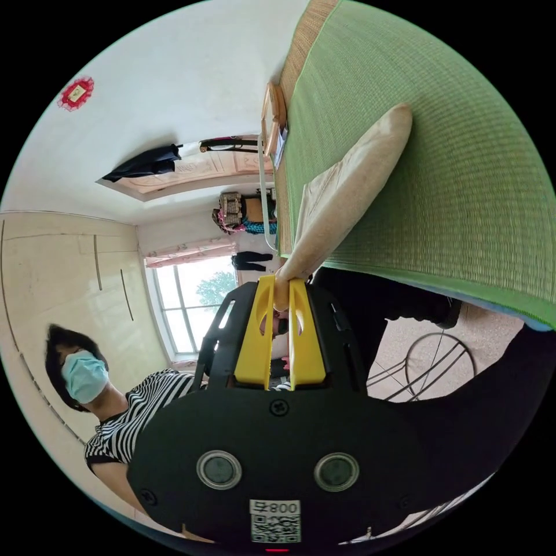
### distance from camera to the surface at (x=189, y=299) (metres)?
The depth is 4.156 metres.

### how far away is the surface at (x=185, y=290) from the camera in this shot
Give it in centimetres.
Around 407.8 centimetres.

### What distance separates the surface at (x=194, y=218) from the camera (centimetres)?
344.6 centimetres or so.

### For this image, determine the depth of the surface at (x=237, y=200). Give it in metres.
Close to 2.715 metres.

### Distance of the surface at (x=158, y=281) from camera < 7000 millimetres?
Yes.

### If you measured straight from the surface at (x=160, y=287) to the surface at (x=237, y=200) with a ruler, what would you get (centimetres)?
About 338.9 centimetres apart.

